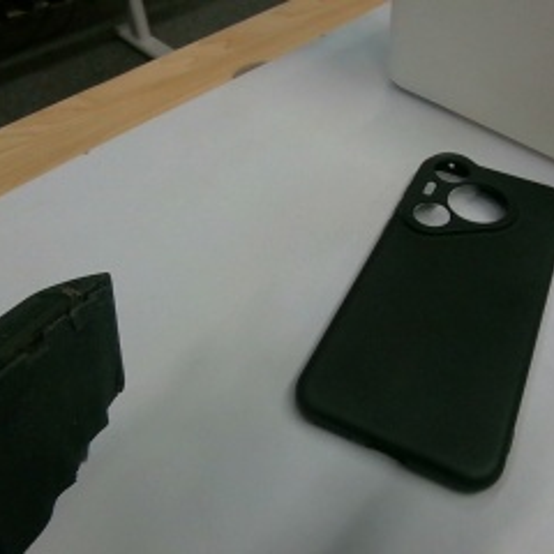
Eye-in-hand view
How far is the black phone case from where the picture was taken? 185 mm.
What width must the gripper clear to close on the black phone case? 75 mm.
